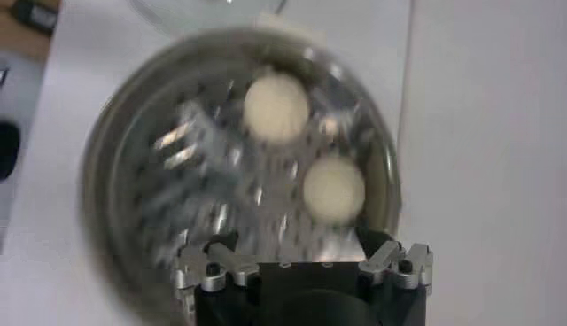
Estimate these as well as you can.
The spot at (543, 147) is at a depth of 670 mm.
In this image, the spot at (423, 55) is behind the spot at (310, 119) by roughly 244 mm.
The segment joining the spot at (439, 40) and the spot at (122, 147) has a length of 645 mm.
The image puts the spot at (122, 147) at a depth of 279 mm.
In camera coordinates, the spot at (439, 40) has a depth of 618 mm.
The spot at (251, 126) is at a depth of 279 mm.
